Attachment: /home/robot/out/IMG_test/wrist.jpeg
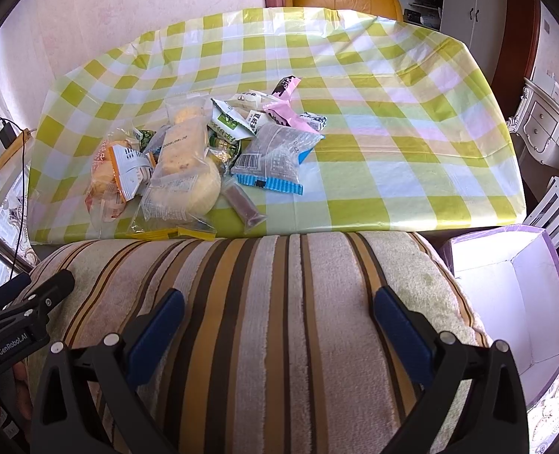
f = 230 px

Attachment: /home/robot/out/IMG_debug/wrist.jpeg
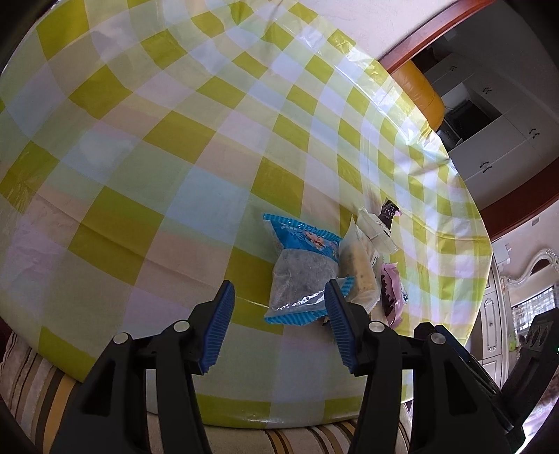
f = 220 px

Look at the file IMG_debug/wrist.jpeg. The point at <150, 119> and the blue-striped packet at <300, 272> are 0.194 meters apart.
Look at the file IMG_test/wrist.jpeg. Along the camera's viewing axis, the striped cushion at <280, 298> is 0.109 meters out.
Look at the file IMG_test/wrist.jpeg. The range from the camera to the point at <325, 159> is 0.245 meters.
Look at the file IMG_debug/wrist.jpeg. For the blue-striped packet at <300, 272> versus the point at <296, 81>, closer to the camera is the blue-striped packet at <300, 272>.
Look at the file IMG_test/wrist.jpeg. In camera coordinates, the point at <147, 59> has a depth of 0.441 meters.
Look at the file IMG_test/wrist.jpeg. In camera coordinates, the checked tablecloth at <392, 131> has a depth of 0.280 meters.
